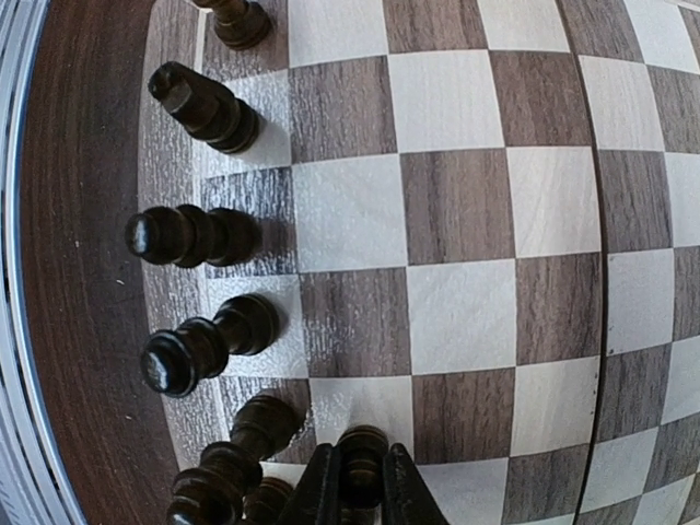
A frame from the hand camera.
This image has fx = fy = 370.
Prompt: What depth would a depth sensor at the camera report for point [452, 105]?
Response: 95 millimetres

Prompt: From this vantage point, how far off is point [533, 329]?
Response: 94 millimetres

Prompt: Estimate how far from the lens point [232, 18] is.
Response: 88 millimetres

